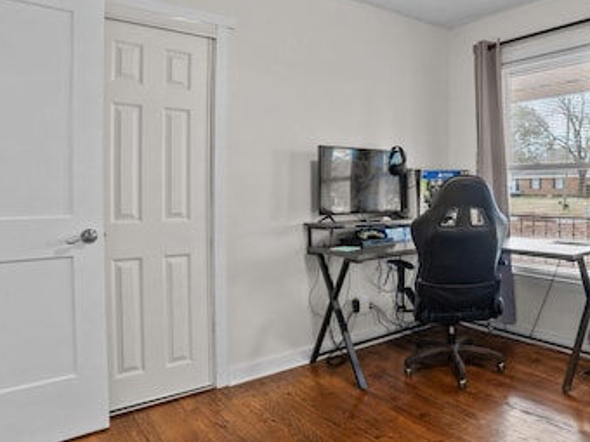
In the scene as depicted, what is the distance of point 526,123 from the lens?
3423 millimetres

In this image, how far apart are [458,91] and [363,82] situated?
3.06 feet

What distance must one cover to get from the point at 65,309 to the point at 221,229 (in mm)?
828

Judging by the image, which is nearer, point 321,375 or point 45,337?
point 45,337

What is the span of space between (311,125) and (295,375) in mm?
1563

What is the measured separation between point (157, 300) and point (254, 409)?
30.3 inches

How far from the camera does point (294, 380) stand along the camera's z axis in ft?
10.1

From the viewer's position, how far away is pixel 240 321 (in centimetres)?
311

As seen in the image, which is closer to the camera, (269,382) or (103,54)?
(103,54)

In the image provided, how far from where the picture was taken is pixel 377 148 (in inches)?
141

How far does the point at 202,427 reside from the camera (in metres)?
2.60

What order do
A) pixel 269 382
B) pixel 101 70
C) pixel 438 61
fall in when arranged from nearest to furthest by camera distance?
pixel 101 70 → pixel 269 382 → pixel 438 61

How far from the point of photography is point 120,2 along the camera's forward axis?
262 centimetres

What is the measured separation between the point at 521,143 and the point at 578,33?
880mm

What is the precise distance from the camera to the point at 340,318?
2995 millimetres

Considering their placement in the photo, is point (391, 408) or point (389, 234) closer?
point (391, 408)

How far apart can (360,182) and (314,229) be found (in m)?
0.45

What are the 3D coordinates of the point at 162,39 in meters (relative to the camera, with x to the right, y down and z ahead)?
(-0.69, -0.99, 2.76)

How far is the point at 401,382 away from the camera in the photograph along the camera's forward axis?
2901mm

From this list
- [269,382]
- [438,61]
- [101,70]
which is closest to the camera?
[101,70]

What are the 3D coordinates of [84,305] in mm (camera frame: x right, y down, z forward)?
(-931, 373, 2553)

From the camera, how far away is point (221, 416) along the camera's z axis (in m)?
2.69

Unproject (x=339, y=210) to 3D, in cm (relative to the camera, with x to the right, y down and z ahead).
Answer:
(31, -8, 329)
